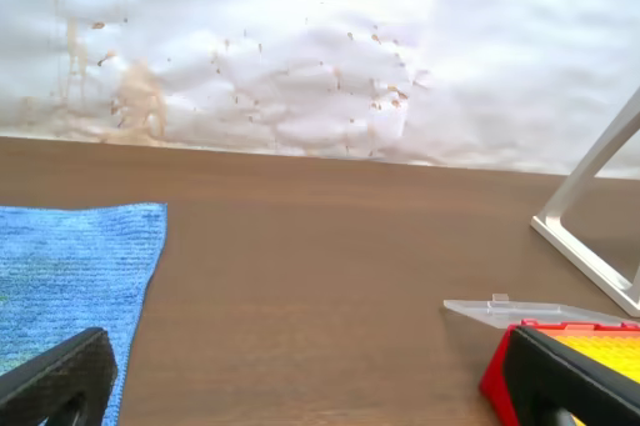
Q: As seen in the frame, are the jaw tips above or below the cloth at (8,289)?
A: Below.
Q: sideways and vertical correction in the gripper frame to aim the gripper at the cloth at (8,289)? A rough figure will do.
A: 24 cm left, 13 cm down.
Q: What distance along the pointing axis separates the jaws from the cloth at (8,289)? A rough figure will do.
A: 16 cm.
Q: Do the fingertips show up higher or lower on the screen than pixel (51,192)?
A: Lower.
